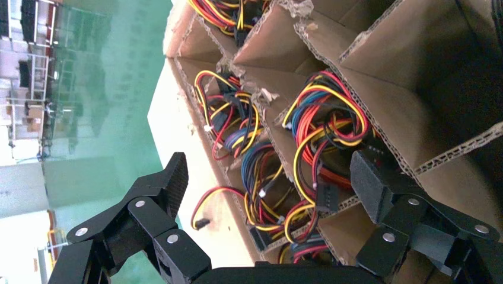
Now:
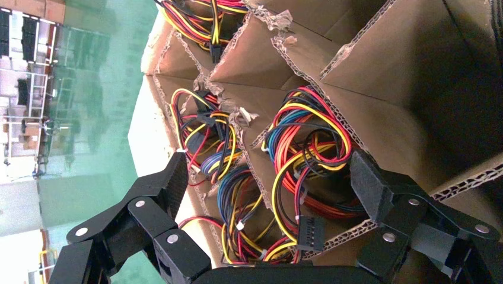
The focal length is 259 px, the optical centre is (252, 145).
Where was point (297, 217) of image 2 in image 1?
[314, 184]
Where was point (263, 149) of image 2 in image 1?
[284, 126]
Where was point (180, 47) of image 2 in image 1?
[202, 31]
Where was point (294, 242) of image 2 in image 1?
[312, 205]
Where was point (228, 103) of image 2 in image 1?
[249, 84]
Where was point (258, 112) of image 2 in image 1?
[278, 92]
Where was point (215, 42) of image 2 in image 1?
[239, 28]
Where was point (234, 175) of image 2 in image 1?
[256, 149]
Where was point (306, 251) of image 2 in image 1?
[323, 212]
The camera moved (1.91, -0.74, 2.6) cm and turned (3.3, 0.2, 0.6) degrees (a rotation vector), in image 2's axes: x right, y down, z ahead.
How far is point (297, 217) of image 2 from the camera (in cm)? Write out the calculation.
Match in image 1: (314, 184)
Lens distortion: small
Without the rotation = (314, 184) rotated by (-3.3, -0.2, -0.6) degrees = (314, 199)
Shift in y = 199 - 217 = -18 px
Pixels from centre = 199 - 145 = 54 px
Depth = (focal length * move down - pixels from centre * move ahead) / shift = (259 * (-0.74) - 54 * 2.6) / (-18) = (-191.66 - 140.4) / (-18) = -332.06 / (-18) = 18.4 cm
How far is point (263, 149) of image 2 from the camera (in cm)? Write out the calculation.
Match in image 1: (284, 126)
Lens distortion: small
Without the rotation = (284, 126) rotated by (-3.3, -0.2, -0.6) degrees = (283, 141)
Shift in x = 283 - 263 = 20 px
Pixels from centre = 283 - 252 = 31 px
Depth = (focal length * move right - pixels from centre * move ahead) / shift = (259 * 1.91 - 31 * 2.6) / 20 = (494.69 - 80.6) / 20 = 414.09 / 20 = 20.7 cm
